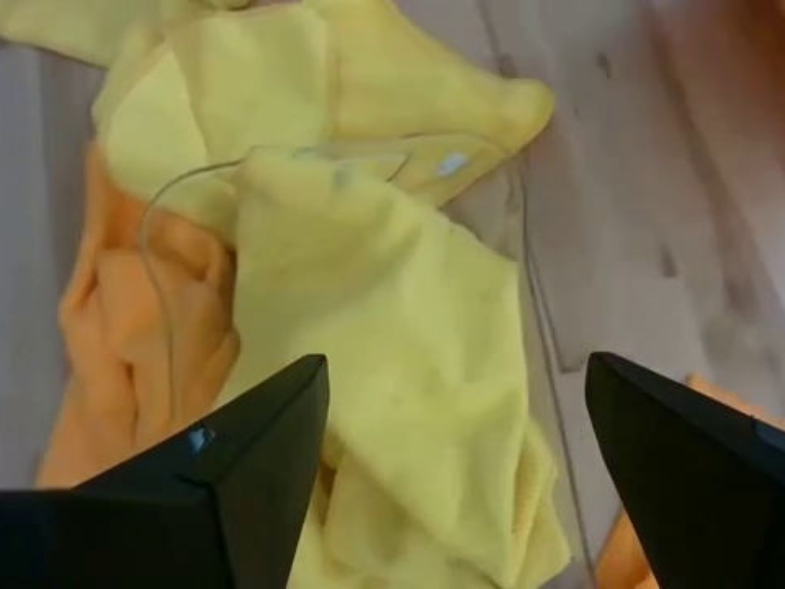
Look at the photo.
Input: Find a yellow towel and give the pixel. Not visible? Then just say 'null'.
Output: (390, 311)
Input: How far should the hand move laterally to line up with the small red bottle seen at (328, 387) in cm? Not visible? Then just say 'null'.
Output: null
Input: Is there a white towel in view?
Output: No
